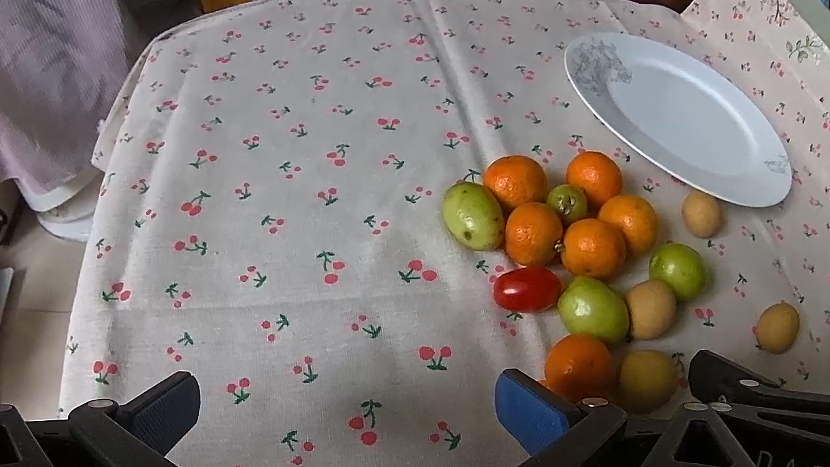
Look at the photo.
- To move the tan fruit @ (650, 303) farther from the middle of the picture, which way would it have to go, left or right?
- Right.
- Suppose a half-photo thumbnail must exclude the part of the white plate @ (660, 101). Which half, left or right, should it show?
- Left.
- To push the white plate @ (660, 101) off the nearer of the photo's left and right edges, which side of it do I poke, right or left?
- Left.
